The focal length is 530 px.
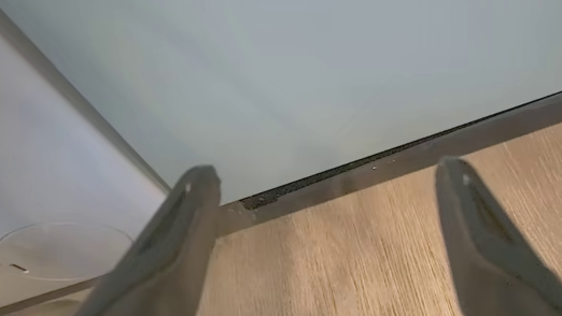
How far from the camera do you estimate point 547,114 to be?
19.91 inches

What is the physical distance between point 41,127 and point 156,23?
0.376 ft

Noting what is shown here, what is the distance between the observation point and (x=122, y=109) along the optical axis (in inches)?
13.76

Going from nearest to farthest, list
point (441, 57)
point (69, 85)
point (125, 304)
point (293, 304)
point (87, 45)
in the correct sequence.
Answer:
point (125, 304), point (87, 45), point (69, 85), point (441, 57), point (293, 304)

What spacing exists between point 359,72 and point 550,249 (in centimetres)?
23.9

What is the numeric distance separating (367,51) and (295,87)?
5.5cm

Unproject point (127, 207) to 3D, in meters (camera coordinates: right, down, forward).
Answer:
(-0.123, 0.040, 0.444)

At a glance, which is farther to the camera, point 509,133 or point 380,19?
point 509,133

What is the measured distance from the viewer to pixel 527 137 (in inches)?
19.69

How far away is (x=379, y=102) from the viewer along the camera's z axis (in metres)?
0.389

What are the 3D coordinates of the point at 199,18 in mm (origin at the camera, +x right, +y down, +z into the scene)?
(-46, -79, 299)

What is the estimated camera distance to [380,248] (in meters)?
0.490

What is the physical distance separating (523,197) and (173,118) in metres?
0.320

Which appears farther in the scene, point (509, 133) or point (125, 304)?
point (509, 133)

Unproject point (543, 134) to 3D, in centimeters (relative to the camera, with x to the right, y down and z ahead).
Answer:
(25.9, -2.2, 49.6)

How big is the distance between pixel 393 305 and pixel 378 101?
0.186 m

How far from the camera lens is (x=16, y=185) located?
1.296ft

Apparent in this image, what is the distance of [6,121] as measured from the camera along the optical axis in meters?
0.343

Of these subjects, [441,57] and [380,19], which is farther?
[441,57]

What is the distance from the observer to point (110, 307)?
0.077 m

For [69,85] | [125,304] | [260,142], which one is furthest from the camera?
[260,142]

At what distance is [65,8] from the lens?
28.0 centimetres

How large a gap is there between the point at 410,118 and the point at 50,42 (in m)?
0.260
